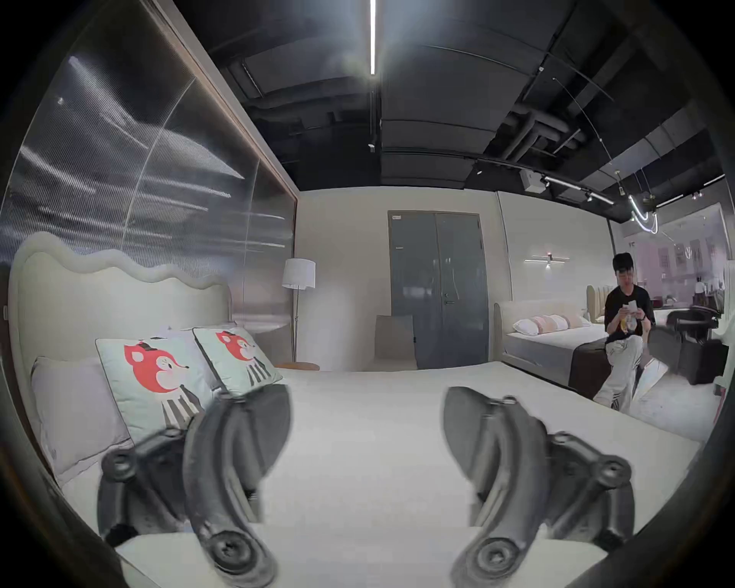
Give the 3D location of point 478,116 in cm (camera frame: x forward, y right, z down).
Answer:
(153.0, 112.2, -179.3)

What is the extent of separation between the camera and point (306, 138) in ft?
9.66

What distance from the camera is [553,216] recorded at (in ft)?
9.46

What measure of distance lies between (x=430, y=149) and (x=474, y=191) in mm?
1259

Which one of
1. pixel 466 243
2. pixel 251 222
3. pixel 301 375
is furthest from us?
pixel 466 243

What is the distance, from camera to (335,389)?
1.02 meters

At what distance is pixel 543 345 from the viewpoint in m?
1.76

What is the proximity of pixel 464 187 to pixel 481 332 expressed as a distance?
2.28 meters

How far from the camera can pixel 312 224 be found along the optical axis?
10.017ft

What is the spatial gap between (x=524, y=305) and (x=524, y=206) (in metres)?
1.73

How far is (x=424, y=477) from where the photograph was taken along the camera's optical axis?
0.38 meters

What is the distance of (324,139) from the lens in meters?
3.00

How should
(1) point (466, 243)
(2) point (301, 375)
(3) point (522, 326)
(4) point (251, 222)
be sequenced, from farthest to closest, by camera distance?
(1) point (466, 243) > (3) point (522, 326) > (4) point (251, 222) > (2) point (301, 375)

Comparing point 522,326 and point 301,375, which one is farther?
point 522,326

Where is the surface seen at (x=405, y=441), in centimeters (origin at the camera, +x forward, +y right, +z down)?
(55.4, 11.5, 44.5)

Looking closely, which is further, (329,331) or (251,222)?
(329,331)

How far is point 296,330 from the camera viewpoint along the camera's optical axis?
2907mm

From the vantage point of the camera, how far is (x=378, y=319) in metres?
2.14

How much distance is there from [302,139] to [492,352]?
178.37 inches

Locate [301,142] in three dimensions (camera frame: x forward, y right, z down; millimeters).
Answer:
(3035, -1142, -2581)

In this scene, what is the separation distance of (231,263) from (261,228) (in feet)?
2.26

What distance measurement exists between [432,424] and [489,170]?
13.142 ft
